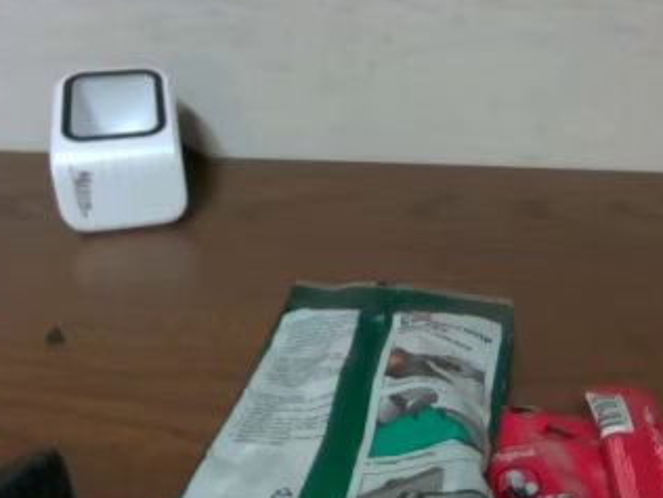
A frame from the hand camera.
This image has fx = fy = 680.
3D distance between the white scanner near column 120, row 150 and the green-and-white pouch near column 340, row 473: 31.5 cm.
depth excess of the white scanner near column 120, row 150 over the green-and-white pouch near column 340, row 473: 22.8 cm.
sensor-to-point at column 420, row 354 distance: 32.9 cm.
